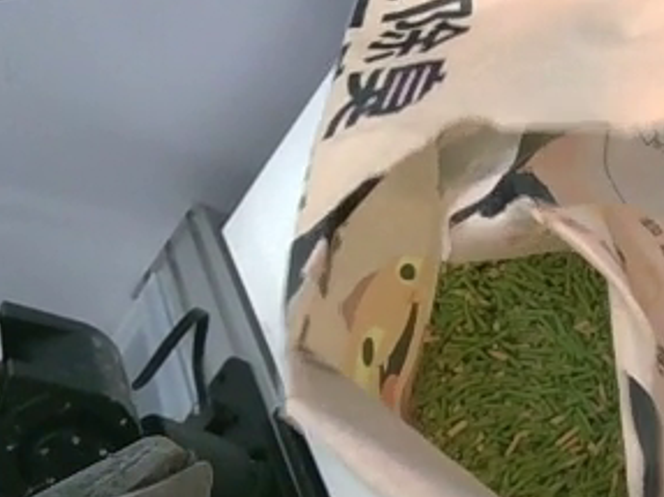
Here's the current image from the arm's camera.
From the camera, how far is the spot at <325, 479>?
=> about 48.4 cm
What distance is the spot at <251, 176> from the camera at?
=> about 75.8 cm
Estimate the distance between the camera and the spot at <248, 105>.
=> about 73.3 cm
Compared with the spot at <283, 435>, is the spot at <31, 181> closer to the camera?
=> no
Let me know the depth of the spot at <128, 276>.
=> about 77.1 cm
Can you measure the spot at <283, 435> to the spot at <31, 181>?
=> about 29.5 cm
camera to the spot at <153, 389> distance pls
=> about 68.0 cm
